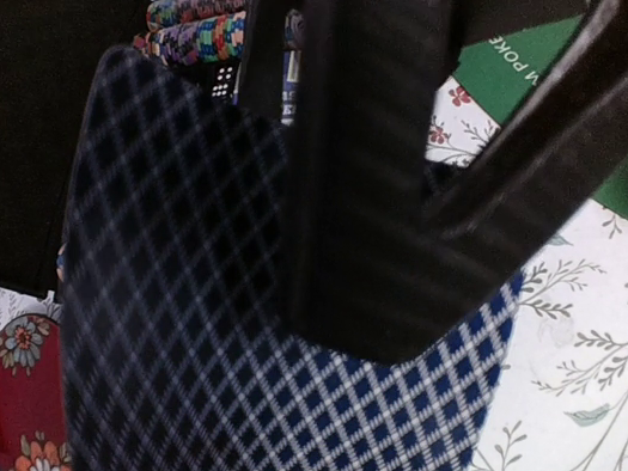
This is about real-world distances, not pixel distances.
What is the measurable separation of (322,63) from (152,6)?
36.6cm

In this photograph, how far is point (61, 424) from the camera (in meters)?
0.247

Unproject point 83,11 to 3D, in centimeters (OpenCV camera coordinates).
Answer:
(-20.3, -19.5, 28.0)

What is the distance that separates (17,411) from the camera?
0.259 m

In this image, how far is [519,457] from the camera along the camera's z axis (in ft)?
0.593

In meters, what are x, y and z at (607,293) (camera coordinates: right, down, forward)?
(0.169, 0.035, 0.193)

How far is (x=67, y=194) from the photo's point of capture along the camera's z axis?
271 millimetres

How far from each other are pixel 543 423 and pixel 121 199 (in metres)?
0.229

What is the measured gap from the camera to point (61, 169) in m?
0.271

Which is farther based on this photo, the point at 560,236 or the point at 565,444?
the point at 560,236

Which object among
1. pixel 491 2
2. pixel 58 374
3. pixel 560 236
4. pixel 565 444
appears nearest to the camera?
pixel 491 2

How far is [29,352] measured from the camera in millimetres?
273

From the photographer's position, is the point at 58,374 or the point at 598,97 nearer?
the point at 598,97

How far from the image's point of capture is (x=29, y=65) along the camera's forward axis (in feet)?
0.800

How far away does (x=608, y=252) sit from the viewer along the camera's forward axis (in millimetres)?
199

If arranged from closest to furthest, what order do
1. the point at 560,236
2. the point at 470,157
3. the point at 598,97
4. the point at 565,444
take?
the point at 598,97
the point at 565,444
the point at 560,236
the point at 470,157

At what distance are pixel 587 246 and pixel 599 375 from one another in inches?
2.97

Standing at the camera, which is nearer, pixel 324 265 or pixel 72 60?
pixel 324 265

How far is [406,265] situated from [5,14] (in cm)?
35.1

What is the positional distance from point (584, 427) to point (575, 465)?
2.2cm

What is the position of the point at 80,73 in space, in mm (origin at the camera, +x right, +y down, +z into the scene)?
(-195, -134, 283)

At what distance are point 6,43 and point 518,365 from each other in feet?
1.339

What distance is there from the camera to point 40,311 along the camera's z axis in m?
0.291
